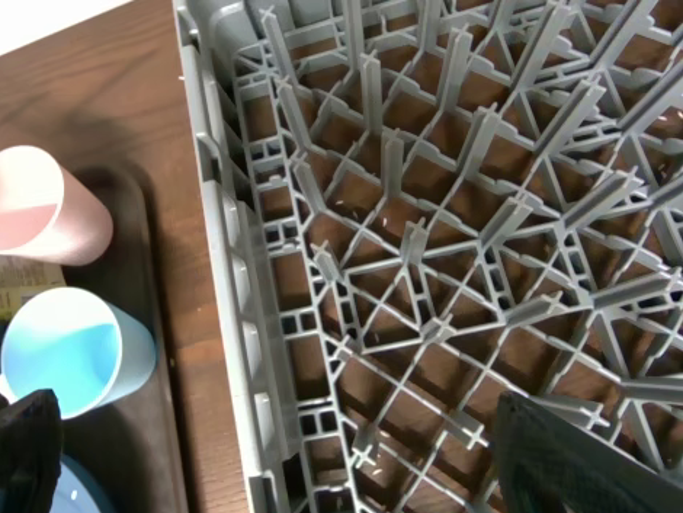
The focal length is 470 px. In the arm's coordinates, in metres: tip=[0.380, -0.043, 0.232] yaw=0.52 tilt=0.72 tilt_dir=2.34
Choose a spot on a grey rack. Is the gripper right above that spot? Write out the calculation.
Grey rack: at (628, 135)
Going straight down, the gripper lands at: (358, 400)
Gap right in the picture ≈ 0.181 m
Gap up in the picture ≈ 0.165 m
Picture right, in the arm's axes = (cos(yaw), sin(yaw)) = (cos(0.52), sin(0.52)) = (0.868, 0.497)
Picture up, in the arm's axes = (-sin(yaw), cos(yaw)) = (-0.497, 0.868)
Move = gap right * picture right + gap up * picture up = 0.181 * (0.868, 0.497) + 0.165 * (-0.497, 0.868) = (0.075, 0.233) m
Goal = tip + move = (0.380, -0.043) + (0.075, 0.233) = (0.455, 0.190) m
Distance to move = sqrt(0.075^2 + 0.233^2) = 0.245 m
Lined up (within 0.02 m)? 0.245 >= 0.02, so no
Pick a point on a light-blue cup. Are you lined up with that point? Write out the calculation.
Light-blue cup: at (79, 348)
Going straight down, the gripper lands at: (358, 400)
Gap right in the picture ≈ -0.193 m
Gap up in the picture ≈ 0.033 m
Picture right, in the arm's axes = (cos(yaw), sin(yaw)) = (cos(0.52), sin(0.52)) = (0.868, 0.497)
Picture up, in the arm's axes = (-sin(yaw), cos(yaw)) = (-0.497, 0.868)
Move = gap right * picture right + gap up * picture up = -0.193 * (0.868, 0.497) + 0.033 * (-0.497, 0.868) = (-0.184, -0.067) m
Goal = tip + move = (0.380, -0.043) + (-0.184, -0.067) = (0.196, -0.110) m
Distance to move = sqrt((-0.184)^2 + (-0.067)^2) = 0.196 m
Lined up (within 0.02 m)? 0.196 >= 0.02, so no
